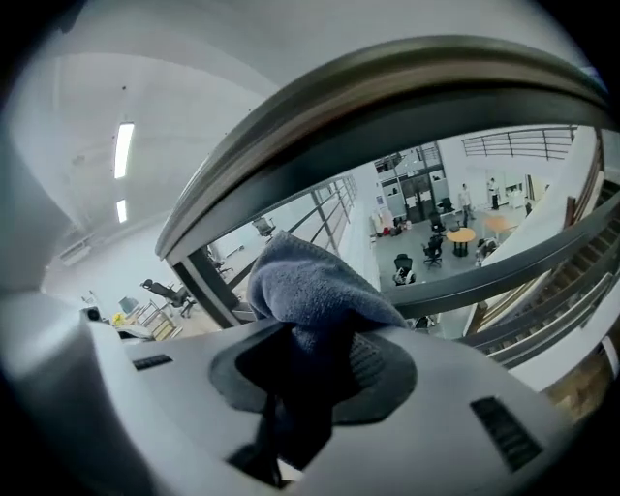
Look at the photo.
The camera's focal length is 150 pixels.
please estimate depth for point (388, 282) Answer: 192.9 in from the camera.
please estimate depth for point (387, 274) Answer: 208.5 in from the camera.
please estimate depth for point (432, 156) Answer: 230.0 in from the camera.
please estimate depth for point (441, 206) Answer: 263.9 in from the camera.
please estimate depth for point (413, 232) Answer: 273.9 in from the camera.
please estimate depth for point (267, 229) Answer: 202.6 in from the camera.
